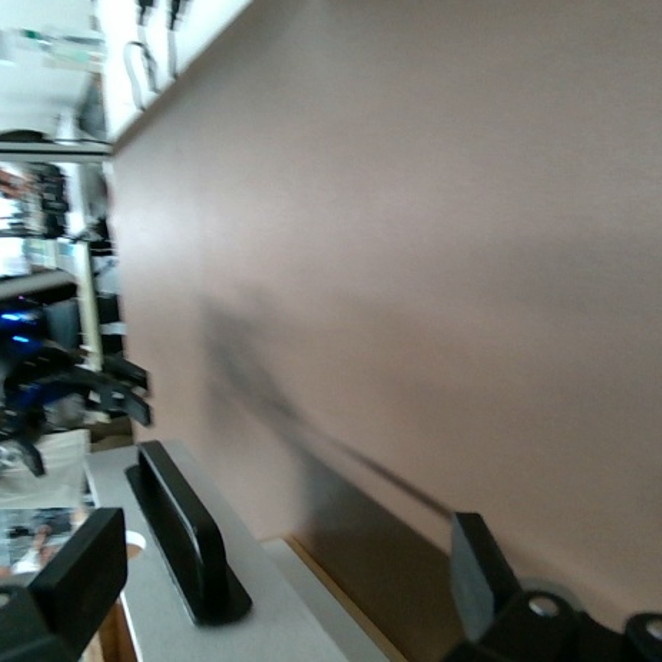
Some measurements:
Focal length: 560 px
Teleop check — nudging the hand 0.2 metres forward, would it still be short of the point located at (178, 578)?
No
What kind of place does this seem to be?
It looks like a cluttered indoor room with equipment, perhaps a workshop or lab.
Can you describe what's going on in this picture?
A robot's black gripper fingers are at the bottom of the view, near a light grey panel with a black handle on it. A broad, plain pinkish-brown surface fills most of the right side, with soft shadows falling across it. At the left edge is a cluttered, blurry background with dark equipment, some blue lights and cables.
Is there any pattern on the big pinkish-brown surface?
No, it's plain, with only soft shadows
